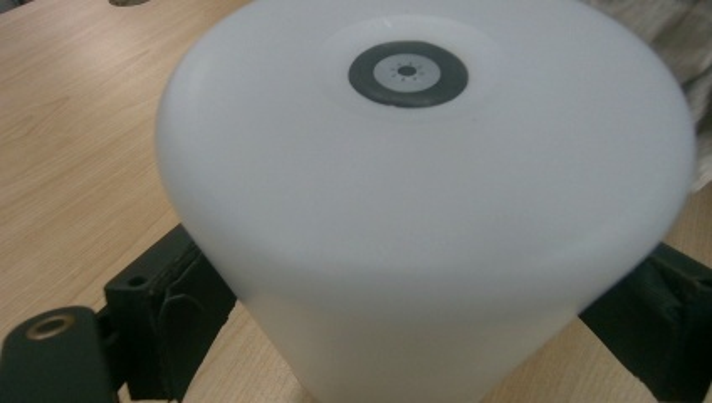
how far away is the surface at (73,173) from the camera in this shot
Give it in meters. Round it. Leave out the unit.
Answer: 0.21
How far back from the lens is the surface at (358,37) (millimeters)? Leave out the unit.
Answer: 64
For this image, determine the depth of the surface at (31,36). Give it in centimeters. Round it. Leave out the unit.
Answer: 32
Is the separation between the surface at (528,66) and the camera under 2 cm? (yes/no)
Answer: no
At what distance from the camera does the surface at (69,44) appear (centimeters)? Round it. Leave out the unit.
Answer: 31
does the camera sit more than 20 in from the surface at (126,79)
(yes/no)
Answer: no
